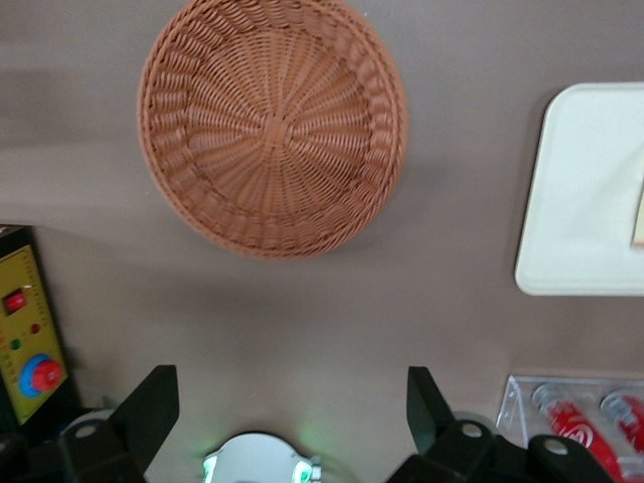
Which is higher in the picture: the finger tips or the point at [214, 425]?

The finger tips.

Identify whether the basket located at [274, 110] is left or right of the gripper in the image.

Left.

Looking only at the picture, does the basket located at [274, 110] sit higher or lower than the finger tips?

Higher.

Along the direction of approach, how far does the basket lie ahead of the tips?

Approximately 315 mm.

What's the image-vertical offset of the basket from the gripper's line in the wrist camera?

Up: 159 mm.

